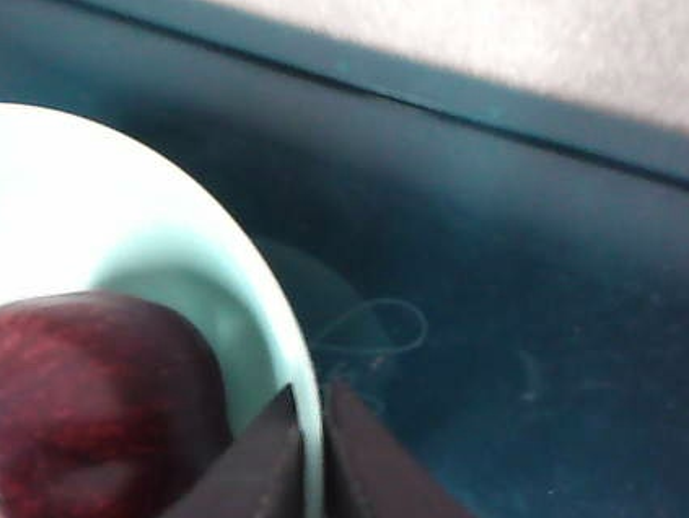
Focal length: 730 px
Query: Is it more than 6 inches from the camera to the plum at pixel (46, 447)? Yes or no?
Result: no
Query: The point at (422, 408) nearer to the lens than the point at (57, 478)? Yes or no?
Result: no
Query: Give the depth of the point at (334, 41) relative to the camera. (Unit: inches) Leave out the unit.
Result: 7.3
